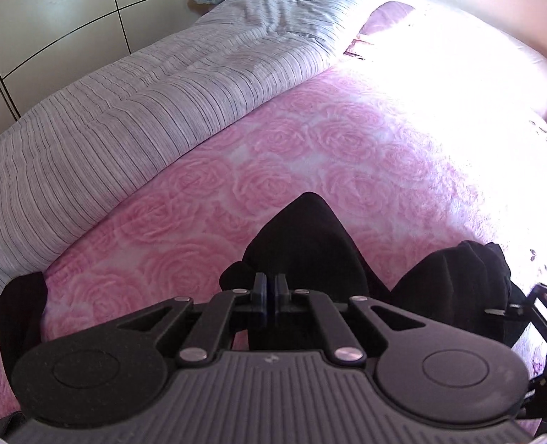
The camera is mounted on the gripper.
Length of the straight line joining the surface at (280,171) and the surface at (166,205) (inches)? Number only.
8.1

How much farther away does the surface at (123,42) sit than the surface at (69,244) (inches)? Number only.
34.0

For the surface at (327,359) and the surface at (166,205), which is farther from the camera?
surface at (166,205)

